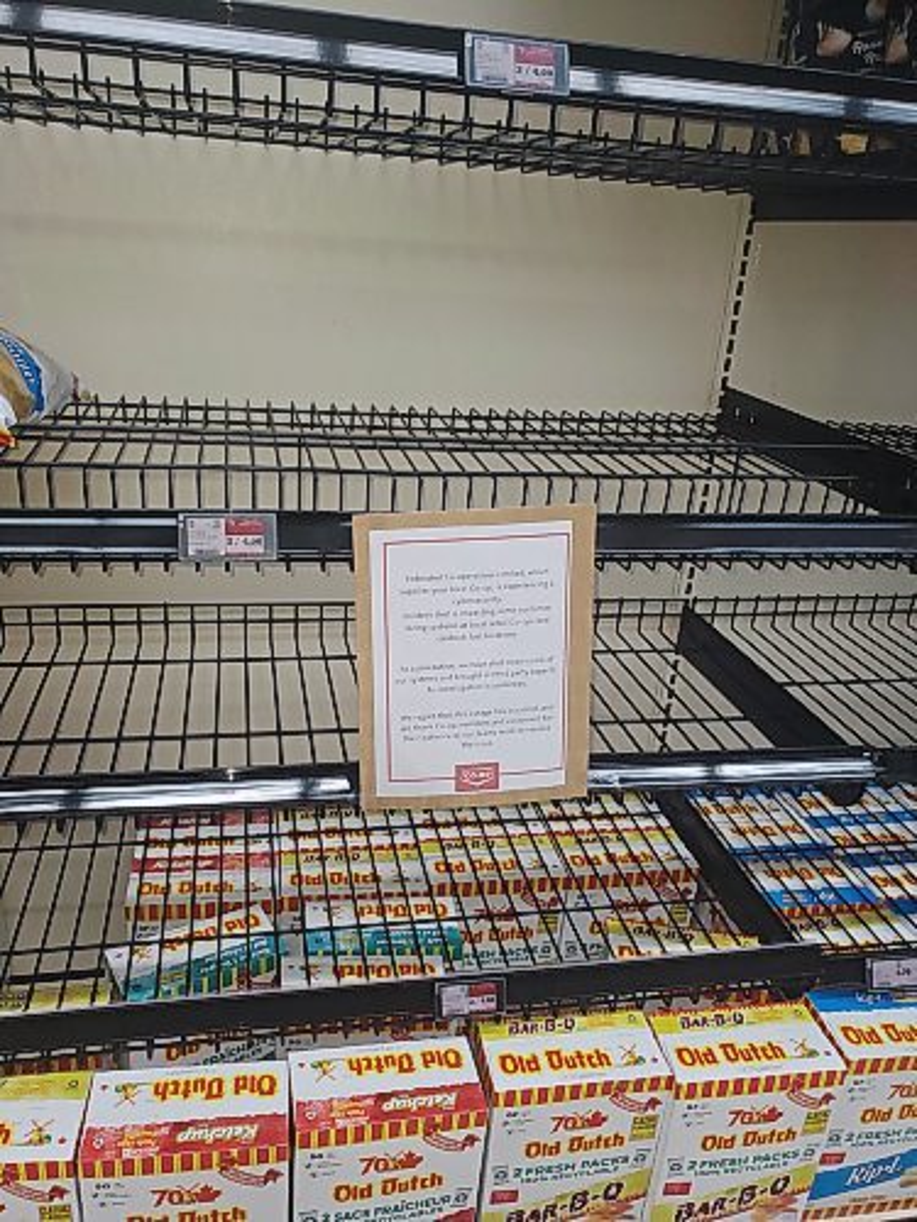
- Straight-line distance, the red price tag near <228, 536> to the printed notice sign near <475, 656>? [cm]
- They're about 27.8 cm apart.
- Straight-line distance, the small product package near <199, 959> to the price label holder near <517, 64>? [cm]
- They're about 108.6 cm apart.
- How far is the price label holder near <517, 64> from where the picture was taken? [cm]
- 142.0 cm or so.
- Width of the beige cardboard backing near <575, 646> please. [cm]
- That'd be about 24.4 cm.
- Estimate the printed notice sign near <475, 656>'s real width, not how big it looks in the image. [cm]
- Just about 23.9 cm.
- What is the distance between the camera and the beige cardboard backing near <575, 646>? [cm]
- Roughly 154.5 cm from the viewpoint.
